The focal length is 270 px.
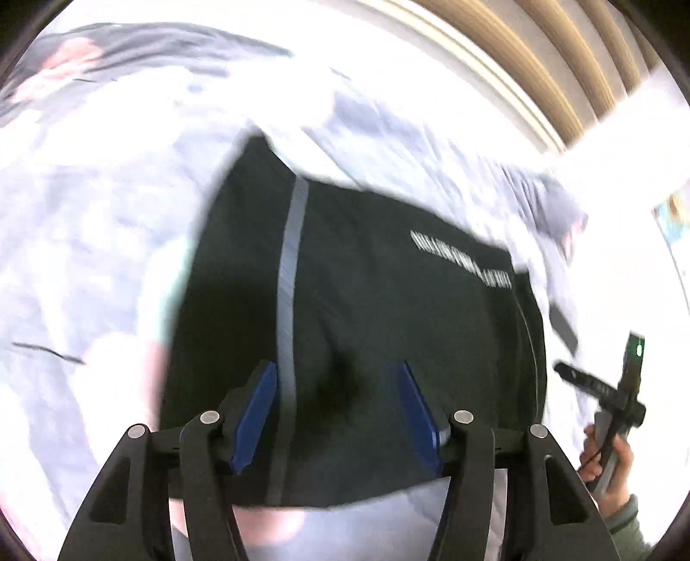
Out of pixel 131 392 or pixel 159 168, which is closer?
pixel 131 392

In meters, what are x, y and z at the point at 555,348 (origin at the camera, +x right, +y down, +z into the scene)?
(0.537, 0.136, 0.493)

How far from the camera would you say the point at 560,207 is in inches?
22.04

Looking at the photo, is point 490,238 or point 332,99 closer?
point 332,99

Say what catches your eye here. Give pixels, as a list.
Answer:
- black garment (367,328)
- pale grey bedding (86,242)

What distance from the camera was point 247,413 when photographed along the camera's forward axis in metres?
0.077

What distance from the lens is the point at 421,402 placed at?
0.082 meters

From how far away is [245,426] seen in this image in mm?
73

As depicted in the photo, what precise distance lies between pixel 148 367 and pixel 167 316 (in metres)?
0.048

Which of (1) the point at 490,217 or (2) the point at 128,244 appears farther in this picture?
(1) the point at 490,217

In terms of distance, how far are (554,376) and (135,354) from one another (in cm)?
74.8

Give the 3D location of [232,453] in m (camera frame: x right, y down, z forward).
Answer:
(-0.030, 0.044, 0.060)

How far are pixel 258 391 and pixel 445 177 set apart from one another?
0.557 meters

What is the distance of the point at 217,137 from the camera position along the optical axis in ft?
0.946

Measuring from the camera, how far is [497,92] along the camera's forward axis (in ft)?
1.480

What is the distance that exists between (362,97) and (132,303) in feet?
1.764

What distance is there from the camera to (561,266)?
609 millimetres

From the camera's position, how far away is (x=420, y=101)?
532 millimetres
